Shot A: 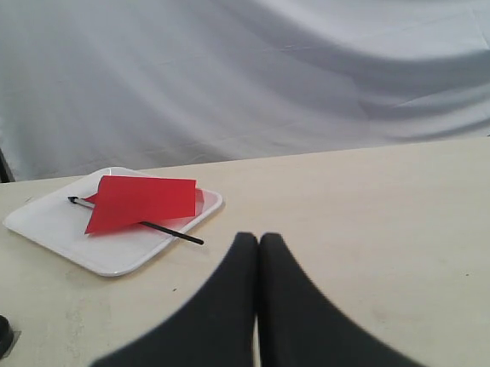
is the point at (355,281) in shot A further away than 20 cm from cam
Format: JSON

{"estimate": true}

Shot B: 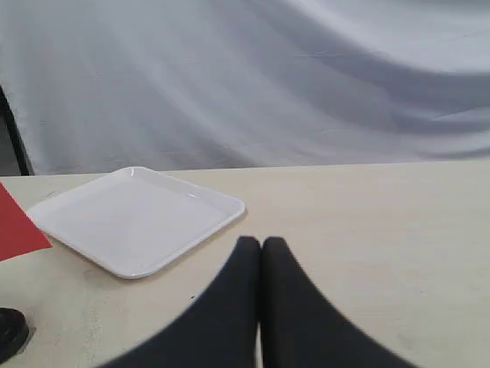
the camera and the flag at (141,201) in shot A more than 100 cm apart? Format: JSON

{"estimate": false}

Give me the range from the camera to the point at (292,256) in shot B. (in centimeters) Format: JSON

{"estimate_cm": 11}

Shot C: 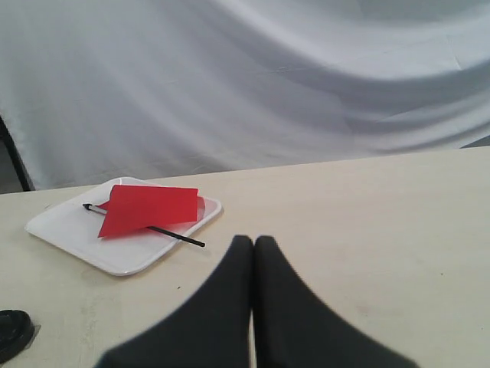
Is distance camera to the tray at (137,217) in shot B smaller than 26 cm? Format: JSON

{"estimate": false}

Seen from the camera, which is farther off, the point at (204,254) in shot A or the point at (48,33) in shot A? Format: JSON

{"estimate": "point at (48,33) in shot A"}

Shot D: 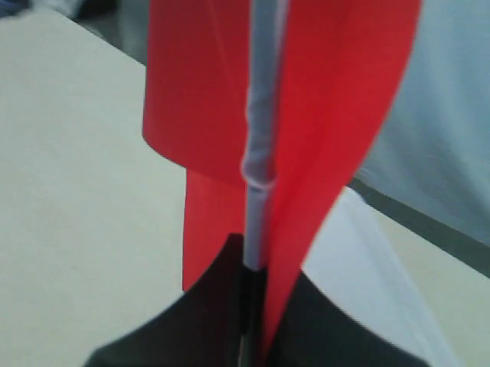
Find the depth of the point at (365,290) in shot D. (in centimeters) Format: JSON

{"estimate_cm": 38}

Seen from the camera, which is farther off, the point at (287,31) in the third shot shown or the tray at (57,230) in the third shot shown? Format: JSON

{"estimate": "point at (287,31) in the third shot shown"}

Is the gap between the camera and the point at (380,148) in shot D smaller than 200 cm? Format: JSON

{"estimate": true}

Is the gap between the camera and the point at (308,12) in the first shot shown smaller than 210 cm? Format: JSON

{"estimate": true}

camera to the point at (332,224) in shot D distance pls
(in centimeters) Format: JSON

{"estimate_cm": 44}

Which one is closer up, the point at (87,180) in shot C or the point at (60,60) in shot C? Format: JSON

{"estimate": "point at (60,60) in shot C"}

